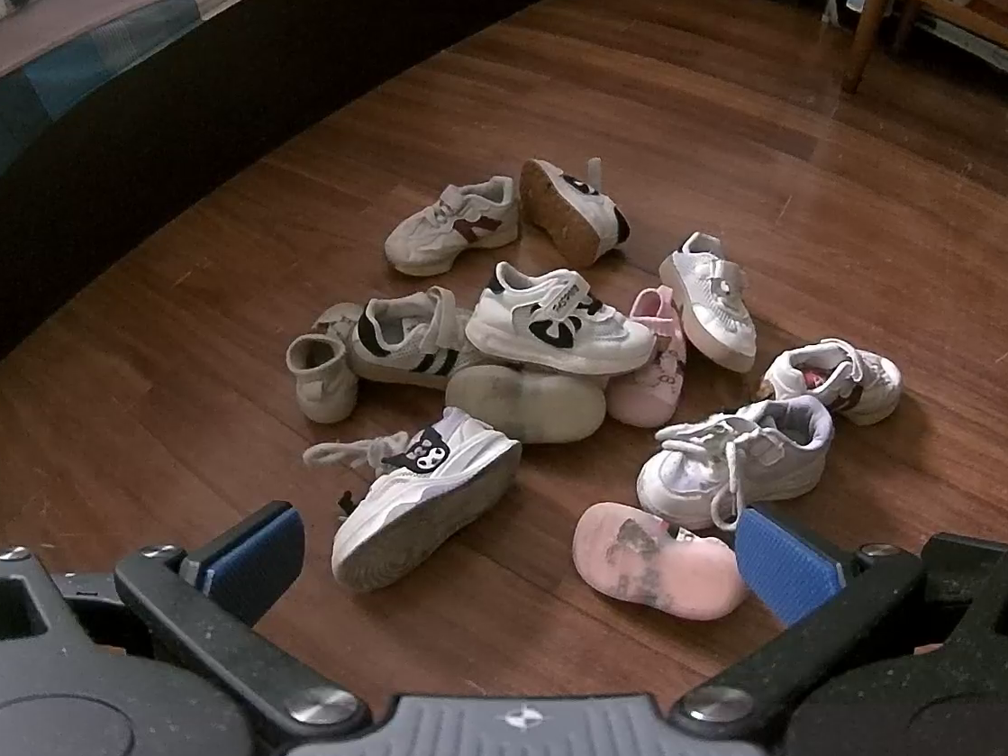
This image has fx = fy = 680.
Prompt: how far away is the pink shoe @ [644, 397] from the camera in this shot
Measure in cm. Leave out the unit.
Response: 58.0

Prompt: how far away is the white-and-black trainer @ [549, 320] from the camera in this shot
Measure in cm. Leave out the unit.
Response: 54.9

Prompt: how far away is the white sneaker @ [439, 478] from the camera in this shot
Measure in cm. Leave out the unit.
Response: 47.4

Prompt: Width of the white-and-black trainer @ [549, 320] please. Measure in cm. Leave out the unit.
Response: 8.3

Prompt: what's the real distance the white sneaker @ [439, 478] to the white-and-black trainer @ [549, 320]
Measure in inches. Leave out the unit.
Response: 6.3

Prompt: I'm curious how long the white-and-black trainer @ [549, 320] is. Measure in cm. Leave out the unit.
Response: 15.3

